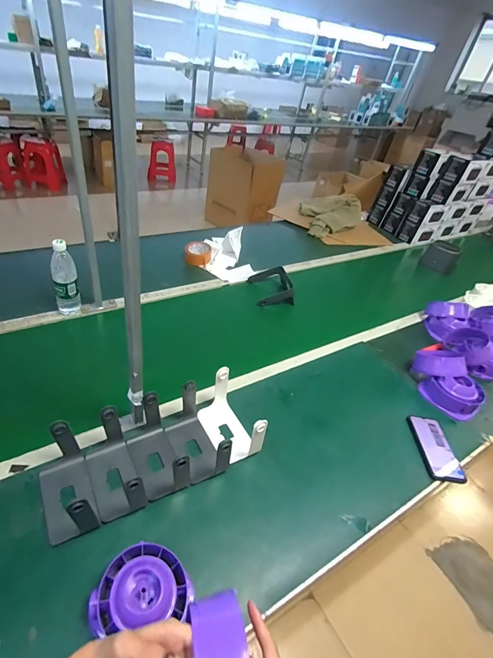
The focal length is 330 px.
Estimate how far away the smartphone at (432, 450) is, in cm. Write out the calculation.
Edge pixels: (421, 417), (451, 482)
Physical size parallel to the image plane ≈ 16.7 cm
Size in pixels = sqrt((451 - 421)^2 + (482 - 417)^2) = 72 px
Distance from the camera = focal length * physical size / size in pixels = 330 * 16.7 / 72 = 76.5 cm
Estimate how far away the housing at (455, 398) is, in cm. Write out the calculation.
Edge pixels: (419, 393), (485, 394)
Physical size parallel to the image plane ≈ 17.3 cm
Size in pixels = sqrt((485 - 419)^2 + (394 - 393)^2) = 66 px
Distance from the camera = focal length * physical size / size in pixels = 330 * 17.3 / 66 = 86.5 cm
